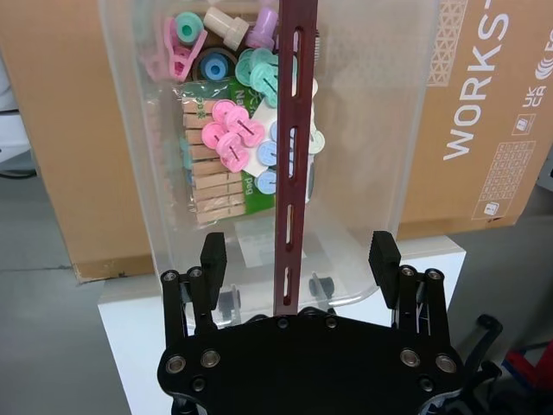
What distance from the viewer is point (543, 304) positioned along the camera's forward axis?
4.970 ft

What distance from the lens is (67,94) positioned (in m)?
0.313

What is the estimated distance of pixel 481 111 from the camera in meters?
0.417

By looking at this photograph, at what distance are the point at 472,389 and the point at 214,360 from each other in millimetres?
1772

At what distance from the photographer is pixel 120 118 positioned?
333 millimetres

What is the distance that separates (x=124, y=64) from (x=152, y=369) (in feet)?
1.339

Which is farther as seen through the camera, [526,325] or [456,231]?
[526,325]

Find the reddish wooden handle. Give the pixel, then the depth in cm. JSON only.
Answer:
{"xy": [288, 147], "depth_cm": 19.7}

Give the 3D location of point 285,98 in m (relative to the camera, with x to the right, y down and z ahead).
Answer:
(0.006, -0.059, 0.184)

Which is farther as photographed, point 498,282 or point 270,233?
point 498,282

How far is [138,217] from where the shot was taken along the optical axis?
0.387 meters

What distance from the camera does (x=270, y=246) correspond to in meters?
0.344

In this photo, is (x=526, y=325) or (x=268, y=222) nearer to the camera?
(x=268, y=222)

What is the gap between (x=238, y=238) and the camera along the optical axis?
1.174ft

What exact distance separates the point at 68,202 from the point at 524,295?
5.757 feet

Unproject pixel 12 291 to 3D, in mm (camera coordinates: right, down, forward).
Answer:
(-742, 238, 949)

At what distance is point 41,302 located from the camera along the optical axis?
0.978m

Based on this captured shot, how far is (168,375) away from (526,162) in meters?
0.545
